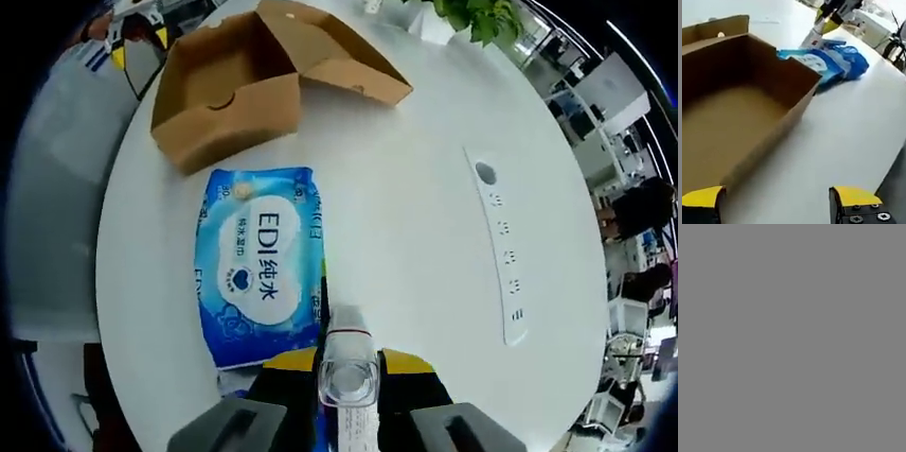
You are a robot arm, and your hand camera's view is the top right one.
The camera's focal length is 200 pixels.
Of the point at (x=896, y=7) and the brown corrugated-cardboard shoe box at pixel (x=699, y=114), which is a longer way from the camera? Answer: the point at (x=896, y=7)
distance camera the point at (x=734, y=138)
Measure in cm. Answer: approx. 26.2 centimetres
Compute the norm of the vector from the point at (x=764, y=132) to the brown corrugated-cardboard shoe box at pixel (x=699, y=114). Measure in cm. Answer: approx. 10.3 centimetres
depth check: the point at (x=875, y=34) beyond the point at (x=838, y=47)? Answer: yes
